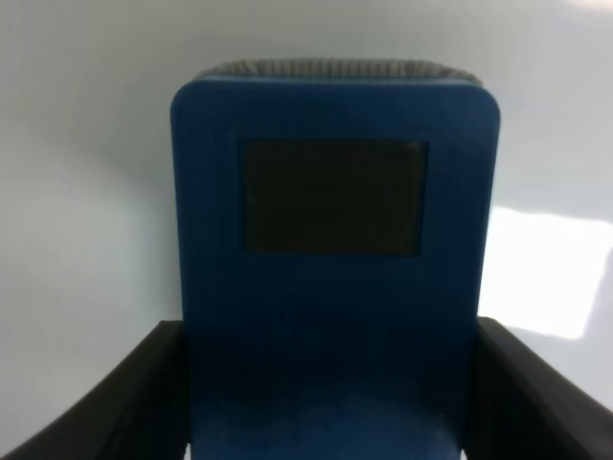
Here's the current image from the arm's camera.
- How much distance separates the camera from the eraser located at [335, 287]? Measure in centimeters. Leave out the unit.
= 10.4
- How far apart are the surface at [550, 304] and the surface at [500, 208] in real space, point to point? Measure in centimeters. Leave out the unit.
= 3.3
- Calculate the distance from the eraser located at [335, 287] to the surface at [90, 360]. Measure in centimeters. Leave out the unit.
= 11.0
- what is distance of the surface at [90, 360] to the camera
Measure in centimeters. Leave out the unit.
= 18.1
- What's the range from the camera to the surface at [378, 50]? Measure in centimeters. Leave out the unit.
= 15.6
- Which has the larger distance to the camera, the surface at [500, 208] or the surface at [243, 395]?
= surface at [500, 208]
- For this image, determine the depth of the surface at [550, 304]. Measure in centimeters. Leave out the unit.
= 17.1
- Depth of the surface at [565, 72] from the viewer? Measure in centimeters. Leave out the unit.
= 15.3
